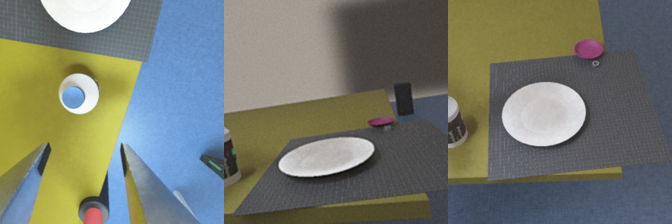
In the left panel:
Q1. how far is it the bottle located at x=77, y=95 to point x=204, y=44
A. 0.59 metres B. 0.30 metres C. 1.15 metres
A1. C.

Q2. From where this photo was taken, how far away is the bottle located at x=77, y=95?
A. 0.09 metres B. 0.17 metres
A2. B.

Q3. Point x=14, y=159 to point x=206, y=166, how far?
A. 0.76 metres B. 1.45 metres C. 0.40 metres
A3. B.

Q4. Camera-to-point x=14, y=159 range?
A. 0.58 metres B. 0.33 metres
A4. B.

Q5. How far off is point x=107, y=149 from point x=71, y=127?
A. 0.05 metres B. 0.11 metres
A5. B.

